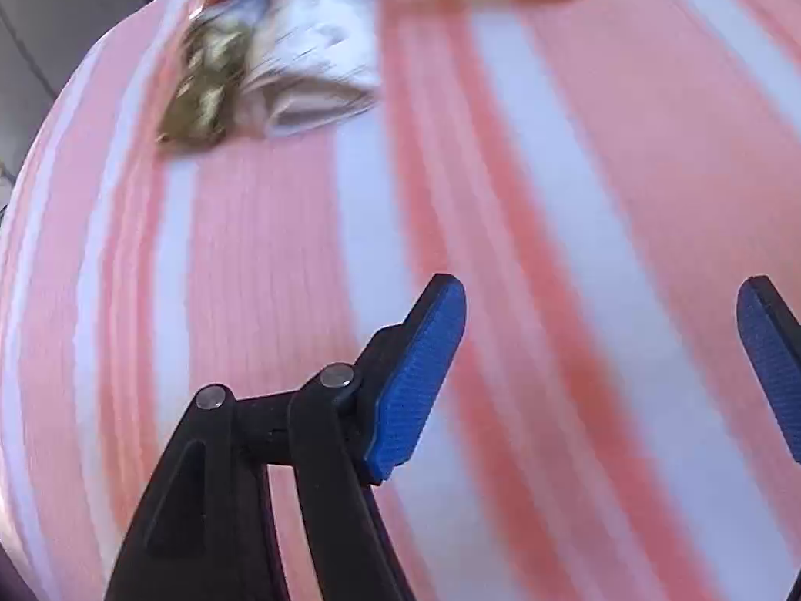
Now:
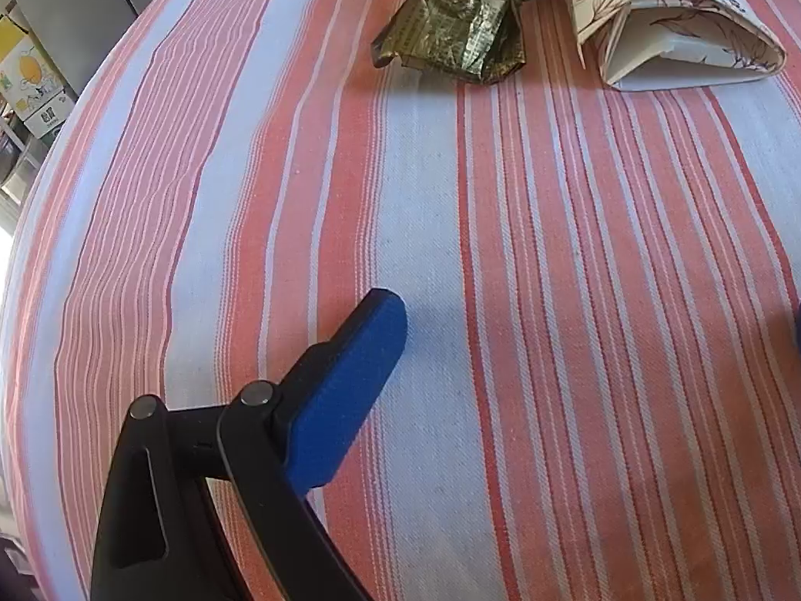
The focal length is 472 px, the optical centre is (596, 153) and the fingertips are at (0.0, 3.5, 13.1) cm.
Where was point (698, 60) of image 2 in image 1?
[312, 109]
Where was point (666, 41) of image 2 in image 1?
[287, 101]
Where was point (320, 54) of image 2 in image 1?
[145, 136]
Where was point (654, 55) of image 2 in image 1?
[280, 113]
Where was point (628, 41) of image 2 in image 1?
[267, 106]
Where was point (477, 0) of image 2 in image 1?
[203, 92]
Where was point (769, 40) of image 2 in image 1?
[358, 85]
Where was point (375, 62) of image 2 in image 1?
[159, 142]
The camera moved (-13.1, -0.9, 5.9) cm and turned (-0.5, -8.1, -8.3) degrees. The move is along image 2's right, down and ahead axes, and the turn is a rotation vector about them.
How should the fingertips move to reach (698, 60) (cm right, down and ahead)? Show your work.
Match in image 1: (312, 109)
Lens distortion: too large to triangulate
Depth by eye ≈ 14.7 cm
Right of the camera ≈ 3.3 cm
Down from the camera ≈ -3.0 cm
From the fingertips = (right, down, depth) - fingertips = (3.3, -3.0, 14.7) - (0.0, 3.5, 13.1) = (3.3, -6.5, 1.6) cm
Is that point where the fingertips would close? no
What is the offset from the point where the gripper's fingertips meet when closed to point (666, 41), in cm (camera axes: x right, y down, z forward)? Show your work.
Match in image 1: (287, 101)
Lens distortion: too large to triangulate
Depth by eye ≈ 14.0 cm
Right of the camera = (x - centre x) * depth / focal length = (666 - 596) * 14.0 / 472 = 2.1 cm
Down from the camera = (y - centre y) * depth / focal length = (41 - 153) * 14.0 / 472 = -3.3 cm
From the fingertips = (right, down, depth) - fingertips = (2.1, -3.3, 14.0) - (0.0, 3.5, 13.1) = (2.1, -6.8, 0.9) cm
Is that point where the fingertips would close? no
